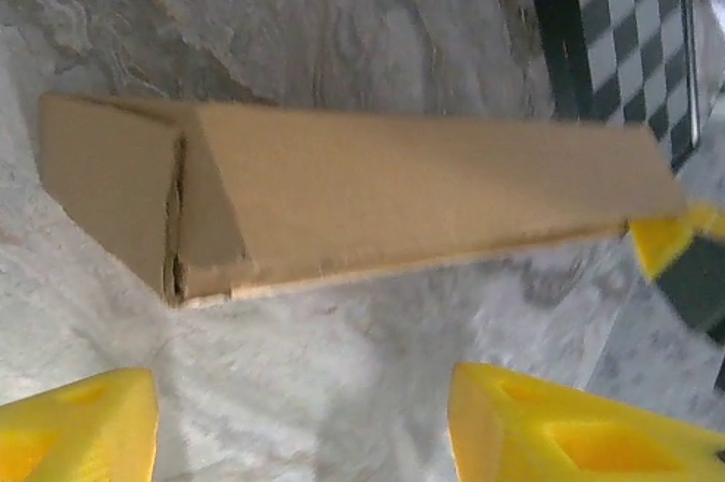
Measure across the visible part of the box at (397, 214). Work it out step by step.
Actual span ~ 28.8 cm
Endpoints: (52, 196), (626, 227)
Span in the image = sqrt((626 - 52)**2 + (227 - 196)**2) = 575 px
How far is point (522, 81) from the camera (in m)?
0.51
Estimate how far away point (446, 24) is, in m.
0.44
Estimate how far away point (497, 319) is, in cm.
56.0
